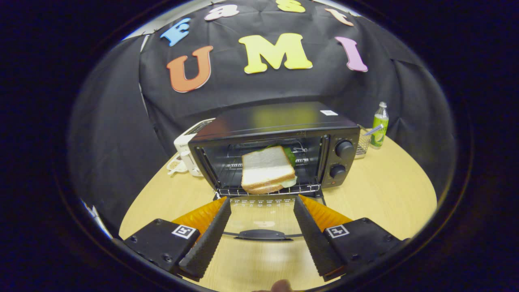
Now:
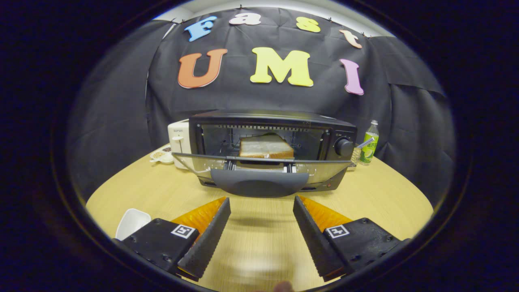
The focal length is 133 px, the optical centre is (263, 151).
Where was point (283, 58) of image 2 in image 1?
[274, 43]
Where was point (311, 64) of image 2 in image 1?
[306, 45]
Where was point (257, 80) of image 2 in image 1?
[252, 71]
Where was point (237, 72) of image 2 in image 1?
[229, 66]
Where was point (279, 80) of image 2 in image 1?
[276, 66]
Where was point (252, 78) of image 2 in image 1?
[246, 70]
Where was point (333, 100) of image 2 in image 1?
[337, 80]
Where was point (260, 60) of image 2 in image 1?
[250, 49]
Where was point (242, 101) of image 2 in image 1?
[242, 95]
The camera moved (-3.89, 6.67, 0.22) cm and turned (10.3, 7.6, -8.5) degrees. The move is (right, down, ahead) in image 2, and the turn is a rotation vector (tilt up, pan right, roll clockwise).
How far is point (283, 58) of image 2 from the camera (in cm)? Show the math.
Match in image 1: (274, 43)
Lens distortion: too large to triangulate
Estimated depth ≈ 58.0 cm
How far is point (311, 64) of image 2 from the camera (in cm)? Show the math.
Match in image 1: (306, 45)
Lens distortion: too large to triangulate
Estimated depth ≈ 58.7 cm
